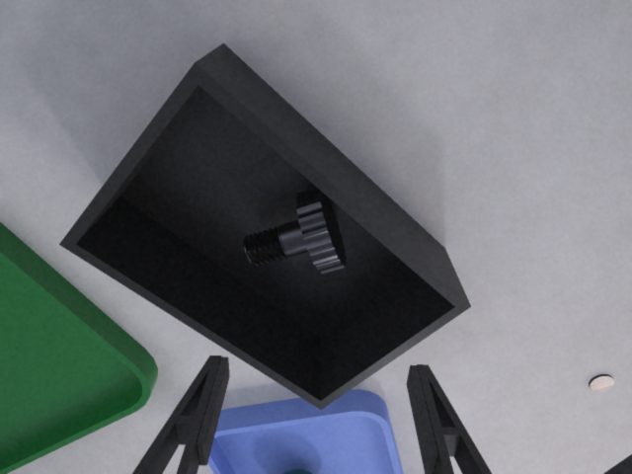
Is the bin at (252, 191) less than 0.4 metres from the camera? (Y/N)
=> Y
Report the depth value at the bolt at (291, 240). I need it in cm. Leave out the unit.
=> 24.3
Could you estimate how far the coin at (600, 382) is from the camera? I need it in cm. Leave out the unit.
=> 34.5
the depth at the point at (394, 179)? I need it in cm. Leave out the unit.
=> 26.2
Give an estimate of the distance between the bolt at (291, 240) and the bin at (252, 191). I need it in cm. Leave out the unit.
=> 4.4
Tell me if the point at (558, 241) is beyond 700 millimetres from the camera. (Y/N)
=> N
